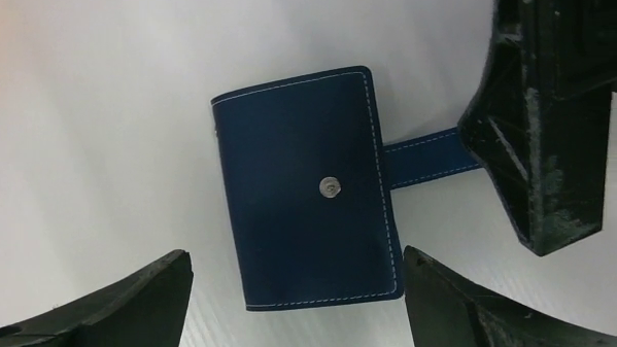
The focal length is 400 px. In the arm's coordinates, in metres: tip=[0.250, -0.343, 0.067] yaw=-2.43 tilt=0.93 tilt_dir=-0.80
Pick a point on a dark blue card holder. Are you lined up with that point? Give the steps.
Dark blue card holder: at (311, 173)
Where the gripper would land if lowered vertically: (301, 254)
Offset right in the picture ≈ 0.004 m
Offset up in the picture ≈ 0.036 m
Picture right, in the arm's axes = (cos(yaw), sin(yaw)) = (cos(-2.43), sin(-2.43)) = (-0.757, -0.653)
Picture up, in the arm's axes = (-sin(yaw), cos(yaw)) = (0.653, -0.757)
Move = offset right * picture right + offset up * picture up = 0.004 * (-0.757, -0.653) + 0.036 * (0.653, -0.757) = (0.020, -0.030) m
Target = tip + move = (0.250, -0.343) + (0.020, -0.030) = (0.270, -0.373) m
Length of the move = sqrt(0.020^2 + (-0.030)^2) = 0.036 m
Lined up (within 0.02 m)? 0.036 >= 0.02, so no
